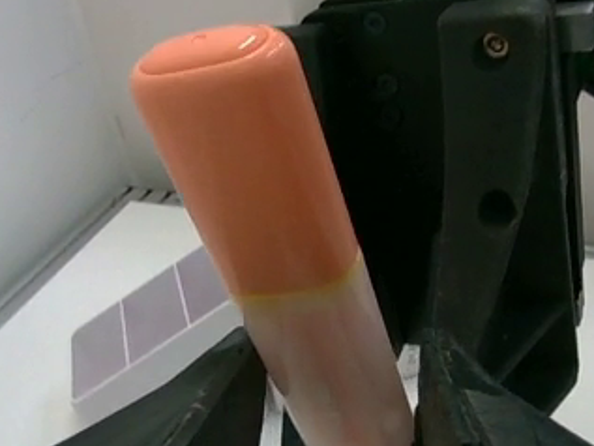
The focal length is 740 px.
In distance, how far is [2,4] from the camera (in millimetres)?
810

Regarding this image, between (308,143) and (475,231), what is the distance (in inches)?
2.19

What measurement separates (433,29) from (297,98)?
6.9 centimetres

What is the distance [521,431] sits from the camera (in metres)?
0.086

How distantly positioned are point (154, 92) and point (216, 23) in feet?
2.597

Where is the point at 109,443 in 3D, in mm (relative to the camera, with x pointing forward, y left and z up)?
(89, 22, -26)

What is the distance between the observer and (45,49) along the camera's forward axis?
0.873m

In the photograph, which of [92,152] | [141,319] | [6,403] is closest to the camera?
[141,319]

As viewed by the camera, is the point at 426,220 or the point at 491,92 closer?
the point at 491,92

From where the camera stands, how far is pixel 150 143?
3.246 ft

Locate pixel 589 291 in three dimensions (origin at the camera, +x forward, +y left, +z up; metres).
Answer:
(0.704, -0.291, -0.068)

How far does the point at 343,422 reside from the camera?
0.444ft

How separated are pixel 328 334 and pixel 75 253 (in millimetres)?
794

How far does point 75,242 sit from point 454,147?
806 mm

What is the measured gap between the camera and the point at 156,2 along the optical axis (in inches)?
34.32

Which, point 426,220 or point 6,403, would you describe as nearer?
point 426,220

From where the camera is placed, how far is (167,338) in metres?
0.550

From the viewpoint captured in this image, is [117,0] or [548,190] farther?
[117,0]

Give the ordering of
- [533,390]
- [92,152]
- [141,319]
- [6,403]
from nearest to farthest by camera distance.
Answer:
[533,390] < [141,319] < [6,403] < [92,152]

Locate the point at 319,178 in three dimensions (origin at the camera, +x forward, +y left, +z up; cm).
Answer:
(11.1, -0.4, 0.7)

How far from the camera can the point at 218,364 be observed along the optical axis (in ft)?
0.397

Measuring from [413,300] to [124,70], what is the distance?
2.667 ft

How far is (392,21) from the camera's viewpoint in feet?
0.540
